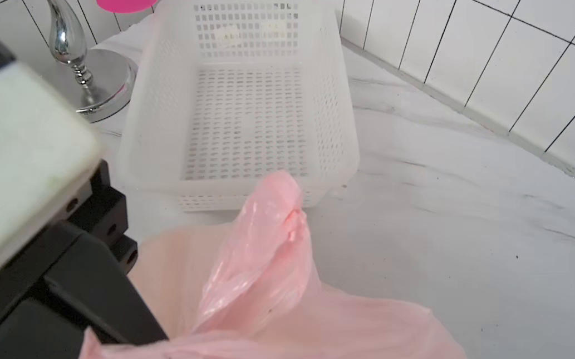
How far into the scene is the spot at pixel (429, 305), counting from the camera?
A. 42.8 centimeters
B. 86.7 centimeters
A
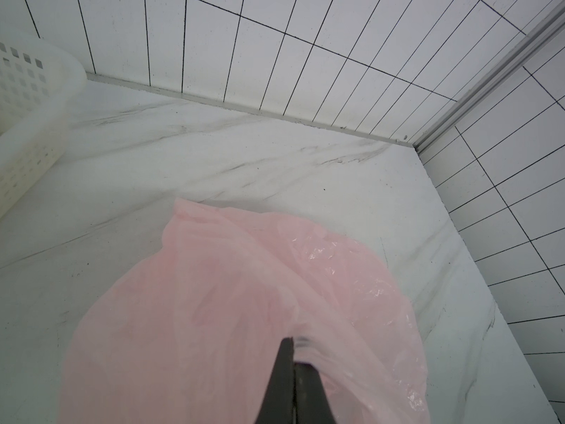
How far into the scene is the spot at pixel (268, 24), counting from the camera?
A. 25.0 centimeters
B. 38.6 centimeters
B
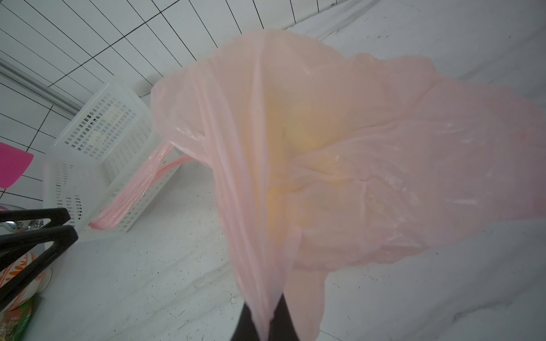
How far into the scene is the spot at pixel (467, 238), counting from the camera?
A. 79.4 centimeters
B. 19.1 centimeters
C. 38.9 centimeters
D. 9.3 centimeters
B
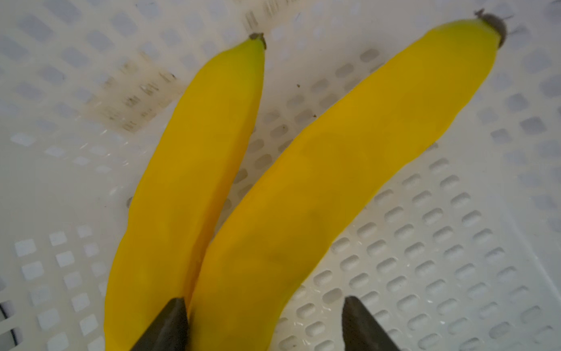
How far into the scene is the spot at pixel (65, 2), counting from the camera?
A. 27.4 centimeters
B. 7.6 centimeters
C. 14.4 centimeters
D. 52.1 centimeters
B
